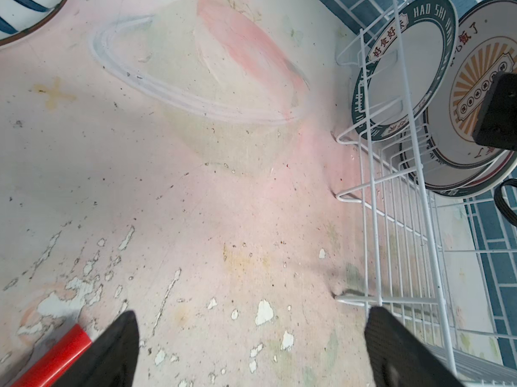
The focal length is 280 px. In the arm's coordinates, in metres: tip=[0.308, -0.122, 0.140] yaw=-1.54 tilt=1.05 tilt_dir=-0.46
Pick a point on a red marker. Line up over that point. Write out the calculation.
Red marker: pixel (54, 354)
Where the gripper would land: (120, 306)
Error right in the image ≈ -0.034 m
Error up in the image ≈ -0.020 m
Image right, in the arm's axes = (cos(yaw), sin(yaw)) = (cos(-1.54), sin(-1.54)) = (0.031, -1.000)
Image up, in the arm's axes = (-sin(yaw), cos(yaw)) = (1.000, 0.031)
Move = error right · image right + error up · image up = -0.034 · (0.031, -1.000) + (-0.020) · (1.000, 0.031) = (-0.021, 0.033) m
New position = tip + move = (0.308, -0.122) + (-0.021, 0.033) = (0.287, -0.089) m
Distance to move = √((-0.021)² + 0.033²) = 0.039 m
Lined up before moving (within 0.02 m)? 0.039 ≥ 0.02, so no
